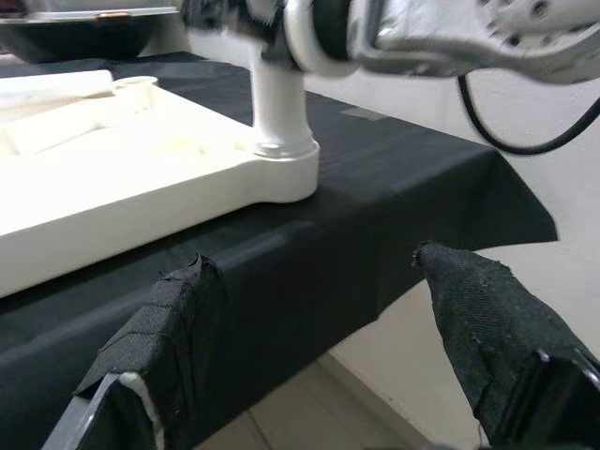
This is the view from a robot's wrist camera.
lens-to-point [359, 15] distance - 17cm.
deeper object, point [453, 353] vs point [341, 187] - Point [341, 187].
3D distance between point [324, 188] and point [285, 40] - 14cm.
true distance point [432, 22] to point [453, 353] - 13cm.
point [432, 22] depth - 15cm.
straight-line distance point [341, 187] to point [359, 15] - 17cm.
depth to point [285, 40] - 22cm.
